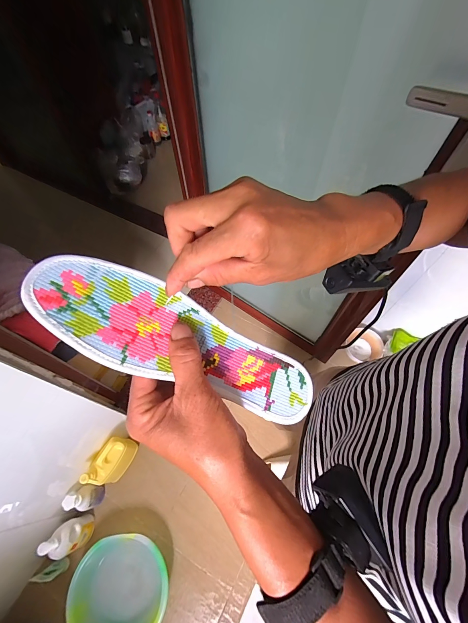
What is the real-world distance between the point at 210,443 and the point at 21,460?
3.413 feet

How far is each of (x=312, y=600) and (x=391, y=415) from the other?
0.141 metres

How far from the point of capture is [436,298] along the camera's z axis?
1.102m

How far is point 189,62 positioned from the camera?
62.0 cm

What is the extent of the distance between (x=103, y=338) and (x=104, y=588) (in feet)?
3.810

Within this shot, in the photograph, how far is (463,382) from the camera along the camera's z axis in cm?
18.4

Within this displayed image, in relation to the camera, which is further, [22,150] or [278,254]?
[22,150]

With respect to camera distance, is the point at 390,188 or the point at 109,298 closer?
the point at 109,298

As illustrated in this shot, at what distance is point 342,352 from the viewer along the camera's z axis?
1276 millimetres

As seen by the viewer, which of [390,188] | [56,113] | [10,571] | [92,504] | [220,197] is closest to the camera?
[220,197]

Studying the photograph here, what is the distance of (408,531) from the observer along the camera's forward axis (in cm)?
17.1

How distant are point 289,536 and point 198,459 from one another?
0.274 ft

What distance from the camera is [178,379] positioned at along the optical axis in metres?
0.192

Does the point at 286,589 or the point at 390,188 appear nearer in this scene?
the point at 286,589

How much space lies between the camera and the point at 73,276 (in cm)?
18.9

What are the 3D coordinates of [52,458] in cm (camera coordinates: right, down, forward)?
(-59.7, 48.5, 92.3)

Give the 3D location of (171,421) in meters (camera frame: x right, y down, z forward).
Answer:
(-0.042, 0.074, 0.186)

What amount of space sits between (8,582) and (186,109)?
137.2 cm

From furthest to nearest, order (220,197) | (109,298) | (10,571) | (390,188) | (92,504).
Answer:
(92,504) > (10,571) > (390,188) > (109,298) > (220,197)

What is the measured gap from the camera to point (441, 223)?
251 millimetres

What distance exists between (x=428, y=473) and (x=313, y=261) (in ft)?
0.513

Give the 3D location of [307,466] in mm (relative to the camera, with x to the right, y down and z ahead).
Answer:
(104, 219, 396)

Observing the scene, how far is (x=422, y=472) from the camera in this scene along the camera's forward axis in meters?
0.184
